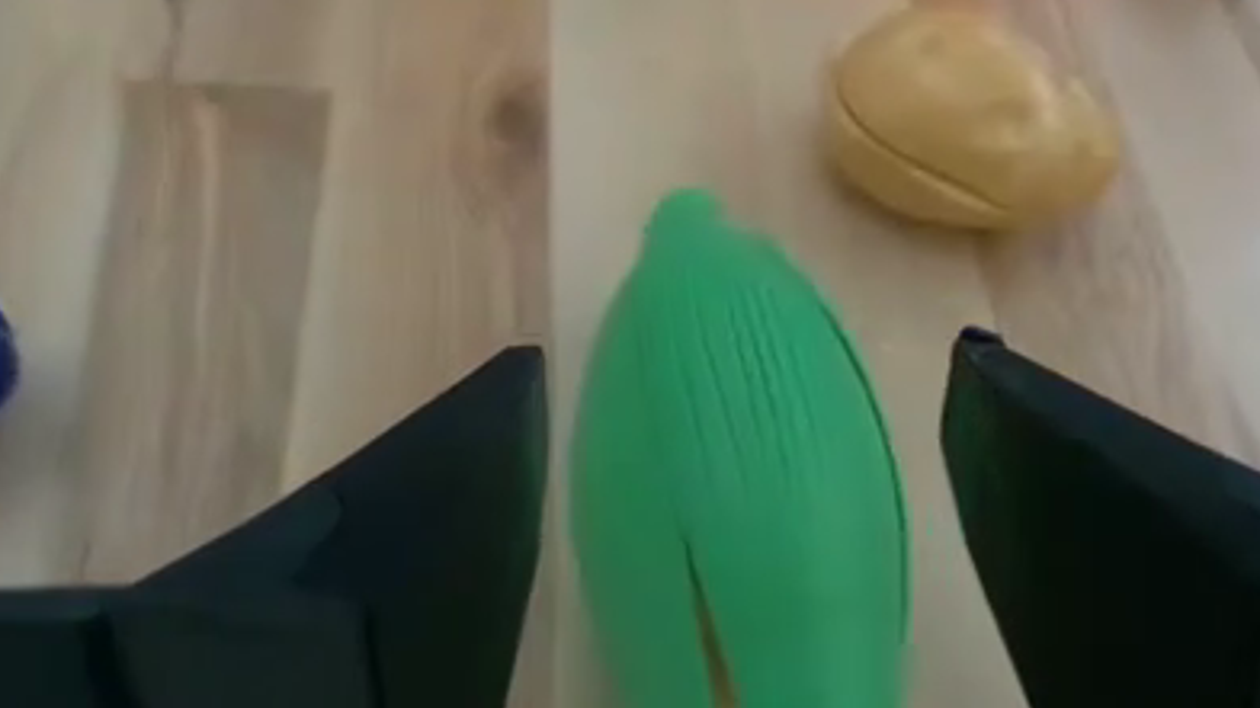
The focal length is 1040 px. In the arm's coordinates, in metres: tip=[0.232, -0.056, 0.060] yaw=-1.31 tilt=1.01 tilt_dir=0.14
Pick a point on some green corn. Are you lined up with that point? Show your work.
Green corn: pixel (735, 491)
Going straight down, the gripper lands at: (677, 495)
Error right in the picture ≈ 0.006 m
Error up in the picture ≈ 0.000 m
Picture right, in the arm's axes = (cos(yaw), sin(yaw)) = (cos(-1.31), sin(-1.31)) = (0.258, -0.966)
Picture up, in the arm's axes = (-sin(yaw), cos(yaw)) = (0.966, 0.258)
Move = error right × picture right + error up × picture up = 0.006 × (0.258, -0.966) + 0.000 × (0.966, 0.258) = (0.002, -0.006) m
Target = tip + move = (0.232, -0.056) + (0.002, -0.006) = (0.234, -0.062) m
Length of the move = √(0.002² + (-0.006)²) = 0.006 m
Lined up (within 0.02 m)? 0.006 < 0.02, so yes
